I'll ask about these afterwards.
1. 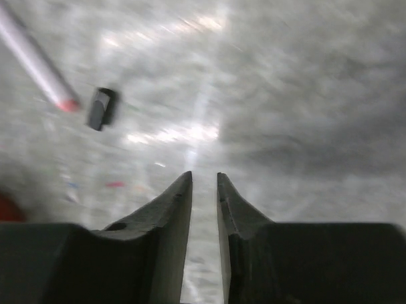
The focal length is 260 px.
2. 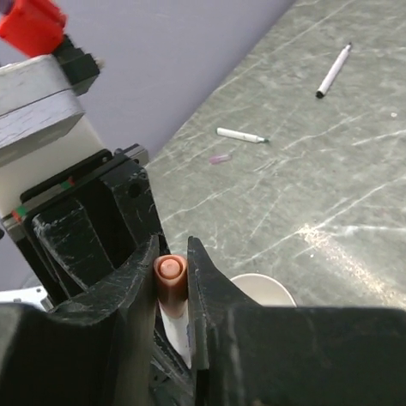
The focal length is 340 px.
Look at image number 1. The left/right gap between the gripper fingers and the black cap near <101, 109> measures eight centimetres left.
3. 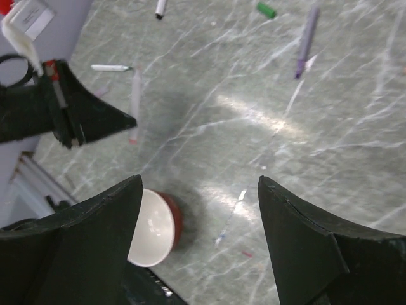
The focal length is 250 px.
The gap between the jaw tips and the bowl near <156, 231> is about thirty-one centimetres.
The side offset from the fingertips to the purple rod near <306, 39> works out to fourteen centimetres right.
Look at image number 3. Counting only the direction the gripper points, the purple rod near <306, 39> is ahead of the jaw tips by twenty-six centimetres.
